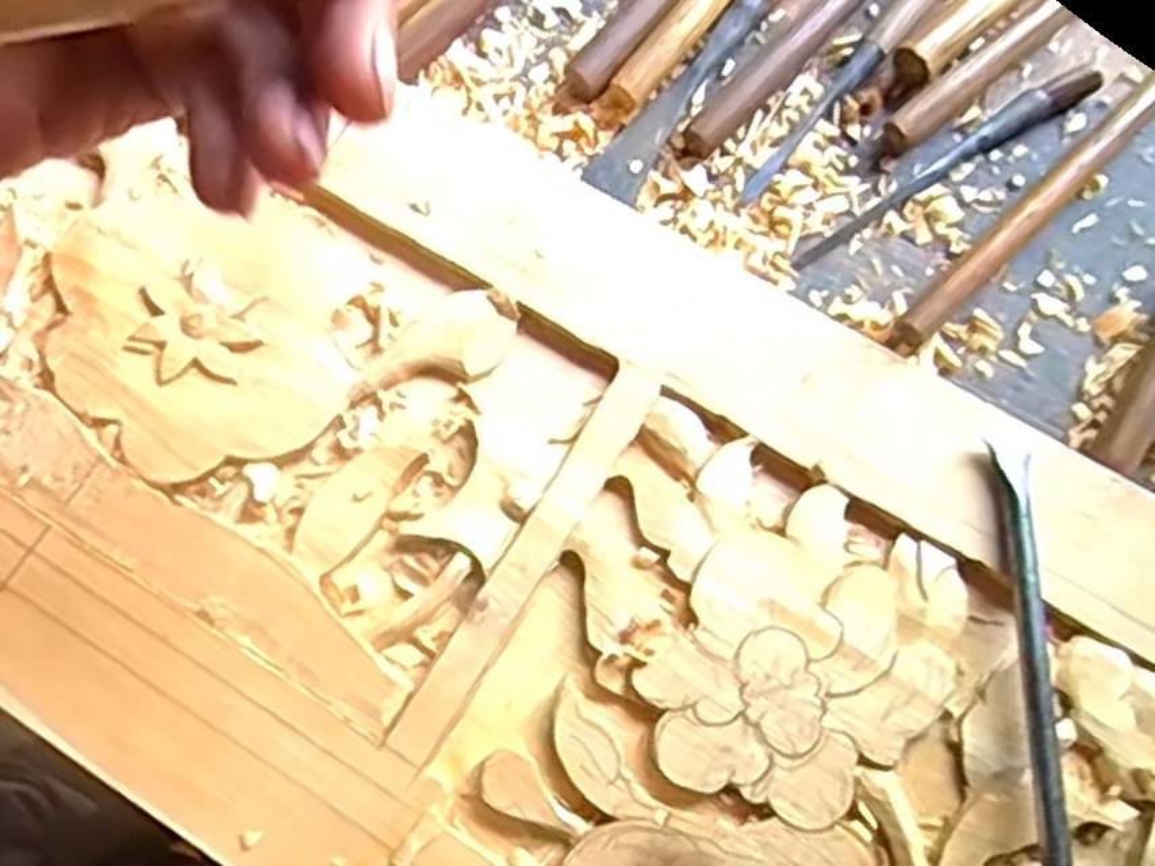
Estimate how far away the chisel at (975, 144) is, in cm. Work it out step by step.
Endpoints: (790, 262), (1101, 75)
Actual size ≈ 15.0 cm
Size in the image = sqrt((1101 - 790)^2 + (262 - 75)^2) = 363 px
Focal length ≈ 1060 px
Distance = focal length * actual size / size in the image = 1060 * 15.0 / 363 = 43.8 cm
